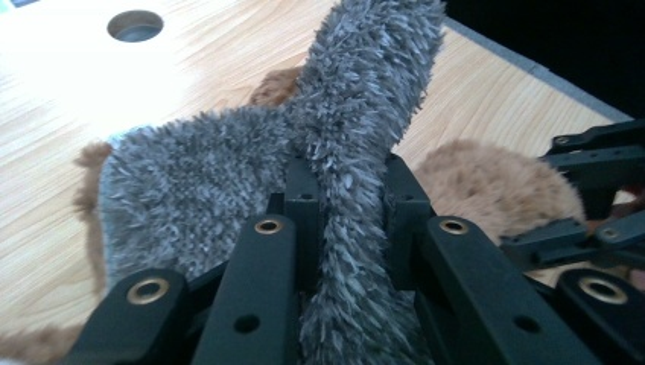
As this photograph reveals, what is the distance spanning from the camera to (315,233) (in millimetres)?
86

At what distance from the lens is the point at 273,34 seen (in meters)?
0.326

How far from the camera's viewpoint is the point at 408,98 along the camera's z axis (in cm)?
10.4

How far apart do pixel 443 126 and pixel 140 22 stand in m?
0.301

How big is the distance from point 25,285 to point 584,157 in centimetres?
31.5

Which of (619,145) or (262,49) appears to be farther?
(262,49)

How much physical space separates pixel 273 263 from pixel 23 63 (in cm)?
33.6

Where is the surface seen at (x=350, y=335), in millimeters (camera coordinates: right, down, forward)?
(7, 38, 83)

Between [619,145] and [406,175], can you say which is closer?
[406,175]

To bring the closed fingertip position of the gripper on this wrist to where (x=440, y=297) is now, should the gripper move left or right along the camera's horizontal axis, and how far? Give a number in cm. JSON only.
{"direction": "right", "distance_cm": 2.1}

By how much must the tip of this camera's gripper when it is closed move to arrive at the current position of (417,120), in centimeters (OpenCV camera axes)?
(7.7, -4.9, 17.8)

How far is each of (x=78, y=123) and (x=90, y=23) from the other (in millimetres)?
124

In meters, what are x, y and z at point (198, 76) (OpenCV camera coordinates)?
(-0.108, -0.092, 0.286)

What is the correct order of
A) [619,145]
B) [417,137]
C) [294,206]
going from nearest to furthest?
[294,206] < [619,145] < [417,137]

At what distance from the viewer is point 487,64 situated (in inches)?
13.26

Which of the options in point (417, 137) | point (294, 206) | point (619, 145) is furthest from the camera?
point (417, 137)

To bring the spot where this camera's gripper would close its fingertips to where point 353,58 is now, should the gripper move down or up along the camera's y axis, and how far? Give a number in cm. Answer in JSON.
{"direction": "up", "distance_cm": 3.3}

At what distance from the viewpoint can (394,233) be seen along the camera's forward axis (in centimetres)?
8.4

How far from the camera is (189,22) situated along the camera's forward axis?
12.69 inches

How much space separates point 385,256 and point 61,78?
0.312 metres

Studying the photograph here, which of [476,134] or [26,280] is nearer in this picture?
[26,280]

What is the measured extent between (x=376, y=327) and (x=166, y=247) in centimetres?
7.7

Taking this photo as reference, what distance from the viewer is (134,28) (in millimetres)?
309

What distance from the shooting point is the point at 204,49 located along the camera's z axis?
304mm

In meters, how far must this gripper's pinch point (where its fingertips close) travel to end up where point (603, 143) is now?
0.160

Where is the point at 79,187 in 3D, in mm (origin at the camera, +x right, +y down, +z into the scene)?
(-164, 3, 222)

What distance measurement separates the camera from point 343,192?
0.299 ft
